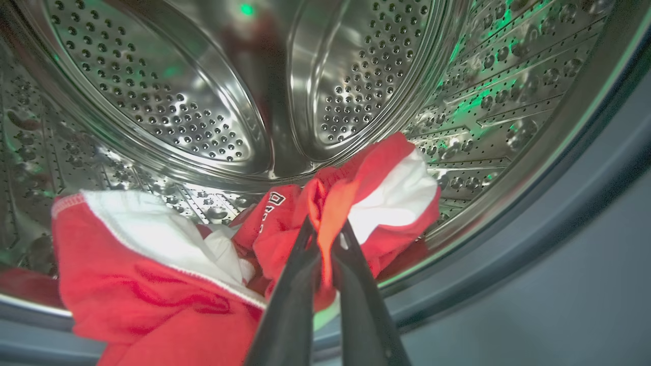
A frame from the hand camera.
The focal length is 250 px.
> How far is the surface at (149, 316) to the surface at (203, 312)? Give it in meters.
About 0.026m apart.
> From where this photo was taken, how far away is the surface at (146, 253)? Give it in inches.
Its depth is about 5.5in.
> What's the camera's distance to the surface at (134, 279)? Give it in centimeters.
13.2cm or so.
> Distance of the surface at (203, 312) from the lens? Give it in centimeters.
About 13.7cm.
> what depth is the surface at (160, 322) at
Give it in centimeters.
12.9cm or so.
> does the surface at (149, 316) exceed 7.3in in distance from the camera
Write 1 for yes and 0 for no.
0
